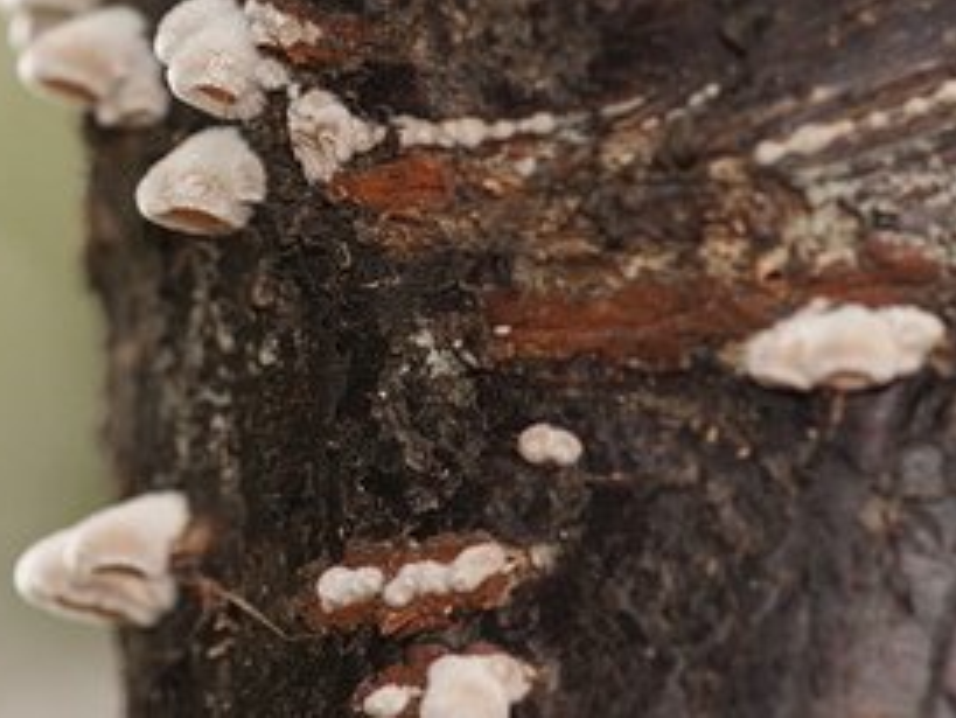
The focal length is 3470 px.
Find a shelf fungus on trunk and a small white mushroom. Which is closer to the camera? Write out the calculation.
Shelf fungus on trunk: pixel (110, 562), depth ~ 19.8 cm
Small white mushroom: pixel (842, 348), depth ~ 16.4 cm
Compare the depths: 16.4 < 19.8
Answer: small white mushroom
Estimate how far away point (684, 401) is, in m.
0.170
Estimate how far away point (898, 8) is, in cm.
16.6
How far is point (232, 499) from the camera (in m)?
0.194
